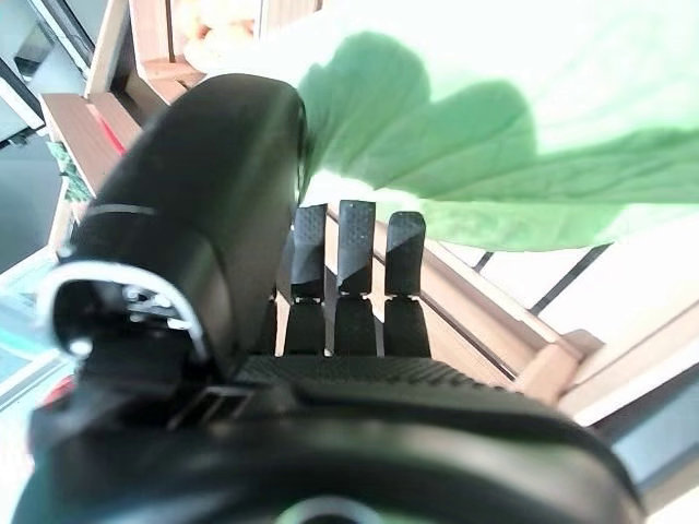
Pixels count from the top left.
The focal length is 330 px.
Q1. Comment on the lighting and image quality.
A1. The picture is very bright and overexposed in places, with washed-out areas and some blur close to the camera.

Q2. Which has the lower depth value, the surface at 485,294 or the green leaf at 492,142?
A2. The green leaf at 492,142.

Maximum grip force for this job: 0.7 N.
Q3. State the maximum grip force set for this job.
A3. 0.7 N

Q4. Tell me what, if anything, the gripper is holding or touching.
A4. The black hand appears to be touching or holding a large green leafy item near its fingertips.

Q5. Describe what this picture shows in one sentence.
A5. A black robotic hand with several fingers is next to a large, pale green leafy item, with wooden crates or slats behind it.

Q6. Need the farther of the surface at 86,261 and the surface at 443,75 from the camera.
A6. The surface at 443,75.

